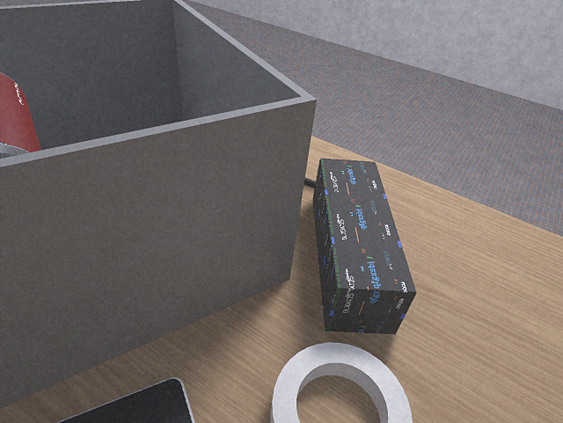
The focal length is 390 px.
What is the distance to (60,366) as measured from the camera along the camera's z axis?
33.1cm

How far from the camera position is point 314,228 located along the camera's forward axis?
1.687ft

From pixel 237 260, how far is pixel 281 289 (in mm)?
85

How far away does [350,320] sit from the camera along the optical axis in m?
0.388

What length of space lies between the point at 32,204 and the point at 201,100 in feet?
0.984

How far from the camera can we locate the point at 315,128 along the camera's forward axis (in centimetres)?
233.9

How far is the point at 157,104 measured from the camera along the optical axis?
0.548 m

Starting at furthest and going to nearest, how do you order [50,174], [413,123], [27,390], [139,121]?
[413,123] > [139,121] > [27,390] > [50,174]

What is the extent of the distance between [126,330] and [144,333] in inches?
0.83

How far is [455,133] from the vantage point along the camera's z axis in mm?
2432

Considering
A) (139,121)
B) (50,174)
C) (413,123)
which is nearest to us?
(50,174)

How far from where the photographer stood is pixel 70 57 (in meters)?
0.457

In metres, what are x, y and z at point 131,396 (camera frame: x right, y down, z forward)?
(-0.127, 0.156, 0.331)

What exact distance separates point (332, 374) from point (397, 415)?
6.7cm

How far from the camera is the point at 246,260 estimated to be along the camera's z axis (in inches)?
15.01

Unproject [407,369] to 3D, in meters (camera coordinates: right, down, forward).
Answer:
(0.122, 0.152, 0.378)

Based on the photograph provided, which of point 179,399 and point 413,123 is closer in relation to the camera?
point 179,399

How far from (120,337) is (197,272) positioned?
0.090m

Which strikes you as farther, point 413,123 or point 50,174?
point 413,123

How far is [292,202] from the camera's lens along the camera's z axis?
1.195 ft

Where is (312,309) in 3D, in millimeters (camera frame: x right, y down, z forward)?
(33, 105, 420)

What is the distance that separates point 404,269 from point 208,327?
202 mm
